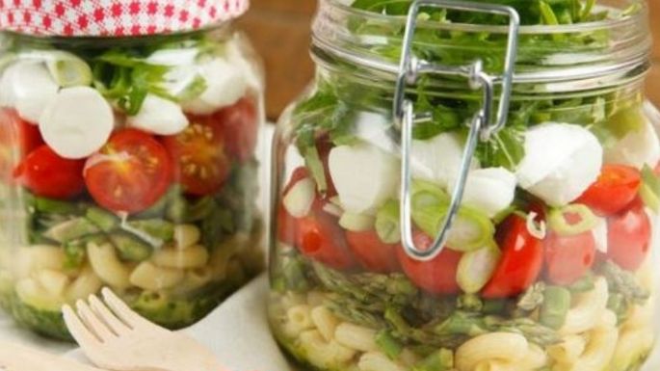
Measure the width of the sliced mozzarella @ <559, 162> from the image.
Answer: 0.024 m
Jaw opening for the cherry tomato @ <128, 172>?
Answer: 0.027 m
